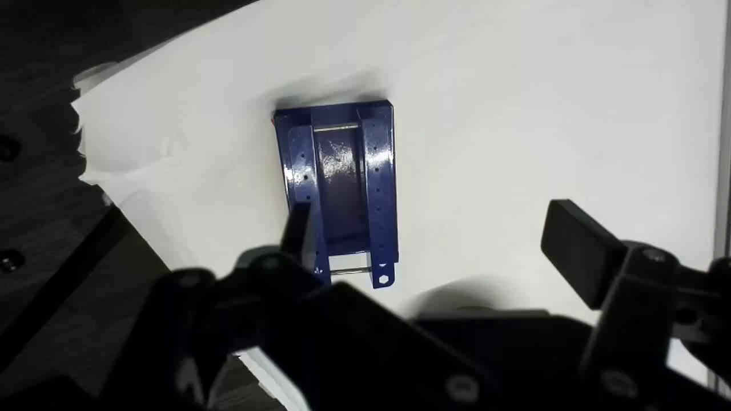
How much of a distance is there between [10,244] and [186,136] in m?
1.43

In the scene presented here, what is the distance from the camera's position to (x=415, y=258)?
1.847ft

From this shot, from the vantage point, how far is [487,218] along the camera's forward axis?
547mm

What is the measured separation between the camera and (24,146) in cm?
129.1

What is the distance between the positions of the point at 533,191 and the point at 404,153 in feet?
0.59

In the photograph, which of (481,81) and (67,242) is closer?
(481,81)

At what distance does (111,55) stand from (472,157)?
3.835ft

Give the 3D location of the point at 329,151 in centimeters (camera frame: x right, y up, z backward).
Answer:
(-4.2, 6.0, -45.1)

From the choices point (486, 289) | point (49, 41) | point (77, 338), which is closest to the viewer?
point (486, 289)

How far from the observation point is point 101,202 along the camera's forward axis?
1.39 m

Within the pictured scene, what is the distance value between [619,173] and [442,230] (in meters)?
0.24

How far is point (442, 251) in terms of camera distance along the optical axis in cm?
56.3

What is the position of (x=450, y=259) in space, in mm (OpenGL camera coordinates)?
(112, -72, -570)

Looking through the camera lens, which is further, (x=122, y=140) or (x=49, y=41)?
(x=49, y=41)

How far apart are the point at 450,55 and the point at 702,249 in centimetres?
48.0

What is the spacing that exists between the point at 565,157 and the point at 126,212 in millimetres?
516

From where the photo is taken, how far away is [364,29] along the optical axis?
0.42 meters

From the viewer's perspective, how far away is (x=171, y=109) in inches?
16.88

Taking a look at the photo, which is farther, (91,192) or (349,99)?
(91,192)

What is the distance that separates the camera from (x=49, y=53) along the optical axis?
118.9 cm

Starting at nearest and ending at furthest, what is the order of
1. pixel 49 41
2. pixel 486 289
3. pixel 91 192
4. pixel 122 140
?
pixel 122 140 < pixel 486 289 < pixel 49 41 < pixel 91 192

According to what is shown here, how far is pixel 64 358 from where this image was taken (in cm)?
165.8

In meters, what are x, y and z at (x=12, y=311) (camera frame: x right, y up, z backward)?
(-1.307, -0.387, -1.543)
